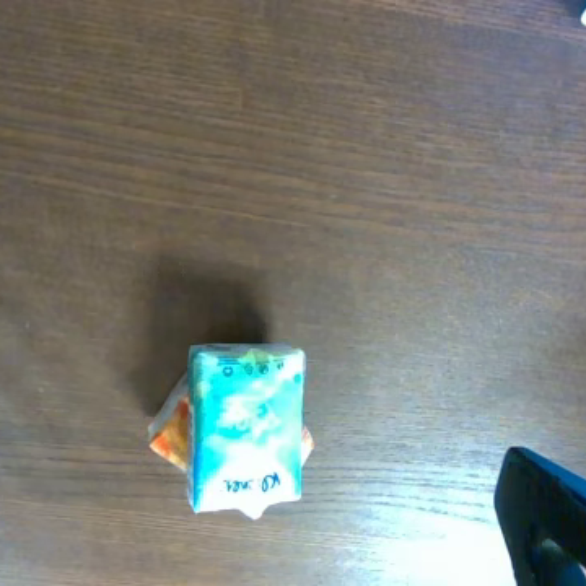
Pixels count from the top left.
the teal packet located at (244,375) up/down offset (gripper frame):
down 7 cm
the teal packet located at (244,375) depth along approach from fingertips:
13 cm
